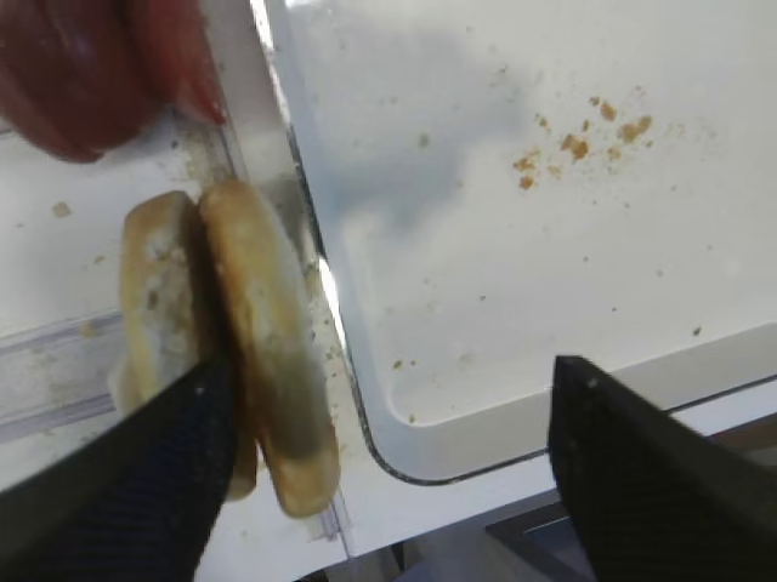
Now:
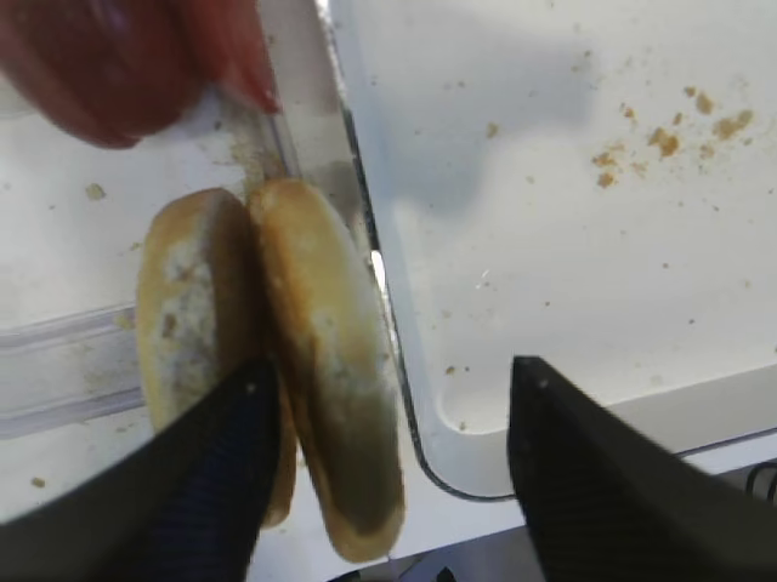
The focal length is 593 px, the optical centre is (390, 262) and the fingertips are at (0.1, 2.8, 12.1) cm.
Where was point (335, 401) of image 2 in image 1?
[267, 358]
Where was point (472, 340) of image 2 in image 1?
[416, 335]
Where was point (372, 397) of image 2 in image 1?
[297, 354]
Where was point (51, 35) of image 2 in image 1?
[25, 60]
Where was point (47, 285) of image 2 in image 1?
[17, 300]
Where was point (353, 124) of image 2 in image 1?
[295, 135]
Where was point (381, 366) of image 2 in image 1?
[308, 328]
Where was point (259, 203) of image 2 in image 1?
[206, 202]
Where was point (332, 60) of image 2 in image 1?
[273, 78]
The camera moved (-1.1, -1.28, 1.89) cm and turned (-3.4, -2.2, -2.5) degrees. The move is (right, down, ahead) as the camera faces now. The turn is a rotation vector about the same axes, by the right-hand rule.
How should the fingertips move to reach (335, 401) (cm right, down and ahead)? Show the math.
Same point in image 1: (267, 358)
Lens distortion: small
With the camera's turn undone = (267, 358) rotated by (3.4, 2.2, 2.5) degrees = (288, 317)
Shift in y = 317 - 401 = -84 px
Pixels from centre = 317 - 262 = 55 px
Depth = (focal length * move down - pixels from centre * move ahead) / shift = (593 * (-1.28) - 55 * 1.89) / (-84) = (-759.04 - 103.95) / (-84) = -862.99 / (-84) = 10.3 cm
Right of the camera = (x - centre x) * depth / focal length = (335 - 390) * 10.3 / 593 = -1.0 cm
Down from the camera = (y - centre y) * depth / focal length = (401 - 262) * 10.3 / 593 = 2.4 cm
Offset = (right, down, depth) - fingertips = (-1.0, 2.4, 10.3) - (0.1, 2.8, 12.1) = (-1.1, -0.4, -1.8) cm
Between the fingers? maybe
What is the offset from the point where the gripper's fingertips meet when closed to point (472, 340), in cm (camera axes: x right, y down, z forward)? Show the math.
Same point in image 1: (416, 335)
Lens distortion: small
With the camera's turn undone = (416, 335) rotated by (3.4, 2.2, 2.5) degrees = (436, 301)
Shift in y = 301 - 340 = -39 px
Pixels from centre = 301 - 262 = 39 px
Depth = (focal length * move down - pixels from centre * move ahead) / shift = (593 * (-1.28) - 39 * 1.89) / (-39) = (-759.04 - 73.71) / (-39) = -832.75 / (-39) = 21.4 cm
Right of the camera = (x - centre x) * depth / focal length = (472 - 390) * 21.4 / 593 = 3.0 cm
Down from the camera = (y - centre y) * depth / focal length = (340 - 262) * 21.4 / 593 = 2.8 cm
Offset = (right, down, depth) - fingertips = (3.0, 2.8, 21.4) - (0.1, 2.8, 12.1) = (2.9, 0.0, 9.3) cm
Between the fingers? no
